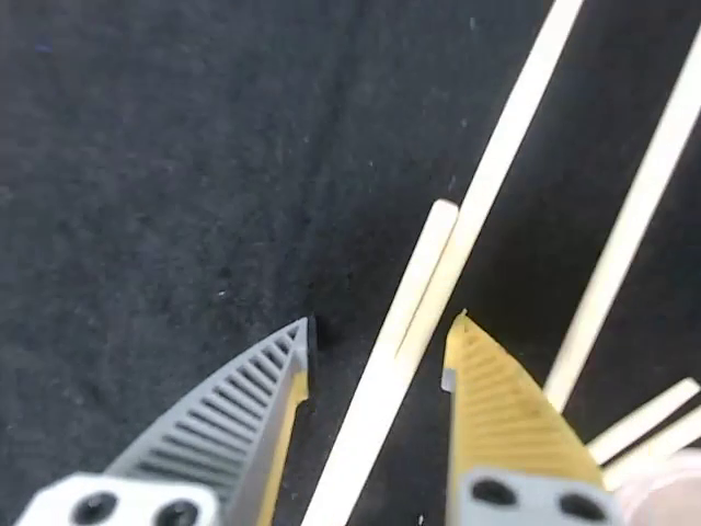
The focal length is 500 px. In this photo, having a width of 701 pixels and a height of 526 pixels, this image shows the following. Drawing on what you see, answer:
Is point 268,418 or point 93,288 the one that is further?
point 93,288

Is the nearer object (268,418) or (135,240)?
(268,418)

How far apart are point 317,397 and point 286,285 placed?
0.110 ft

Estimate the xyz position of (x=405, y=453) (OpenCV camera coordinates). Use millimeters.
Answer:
(19, 56, 143)

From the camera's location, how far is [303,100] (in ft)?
0.382

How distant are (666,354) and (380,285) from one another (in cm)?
7.6

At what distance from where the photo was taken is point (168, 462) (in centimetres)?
8.5

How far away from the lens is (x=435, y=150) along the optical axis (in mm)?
116

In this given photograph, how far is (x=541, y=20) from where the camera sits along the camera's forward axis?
10.6 centimetres

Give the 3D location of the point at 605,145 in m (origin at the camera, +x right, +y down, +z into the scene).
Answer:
(0.060, -0.025, 0.112)

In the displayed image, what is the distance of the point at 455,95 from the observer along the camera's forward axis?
112mm

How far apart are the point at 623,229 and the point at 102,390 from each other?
143mm

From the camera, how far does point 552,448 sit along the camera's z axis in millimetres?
87

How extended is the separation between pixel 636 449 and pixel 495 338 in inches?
2.01

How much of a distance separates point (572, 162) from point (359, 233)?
0.169ft

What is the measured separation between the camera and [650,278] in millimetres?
121

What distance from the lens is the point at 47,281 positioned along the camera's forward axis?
0.132 m

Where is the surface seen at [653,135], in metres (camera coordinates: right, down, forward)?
(0.070, -0.027, 0.111)

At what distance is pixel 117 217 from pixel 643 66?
126mm

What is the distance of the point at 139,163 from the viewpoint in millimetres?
122

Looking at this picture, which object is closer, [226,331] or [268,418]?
[268,418]
